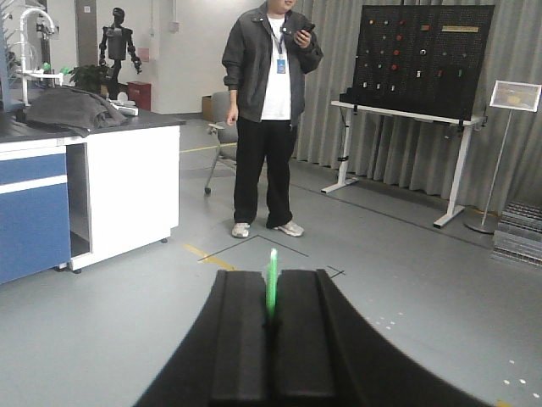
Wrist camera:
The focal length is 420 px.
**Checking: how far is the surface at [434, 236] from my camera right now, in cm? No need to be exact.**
Somewhere near 299 cm.

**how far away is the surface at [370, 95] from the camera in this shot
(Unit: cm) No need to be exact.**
338 cm, roughly.

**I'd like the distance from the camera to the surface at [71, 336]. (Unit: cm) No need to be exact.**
168 cm.

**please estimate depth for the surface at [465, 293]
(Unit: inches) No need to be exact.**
Approximately 89 in.

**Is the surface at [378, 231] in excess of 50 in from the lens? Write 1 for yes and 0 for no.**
1

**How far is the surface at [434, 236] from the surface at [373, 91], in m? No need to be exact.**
Close to 1.23 m.

